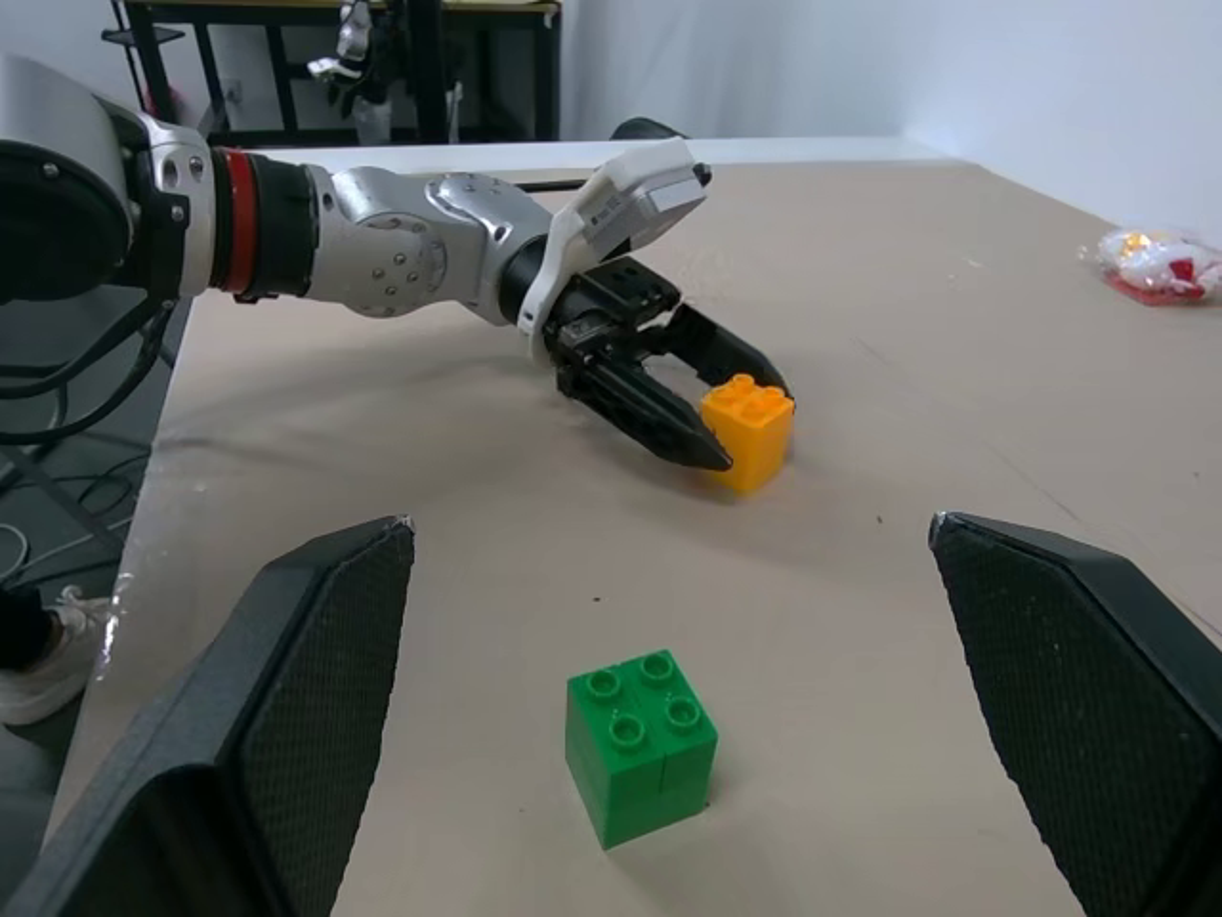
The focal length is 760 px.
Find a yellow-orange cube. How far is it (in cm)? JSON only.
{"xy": [749, 419], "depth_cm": 31.3}
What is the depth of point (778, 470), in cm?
34.6
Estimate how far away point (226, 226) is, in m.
0.298
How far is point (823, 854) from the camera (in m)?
0.205
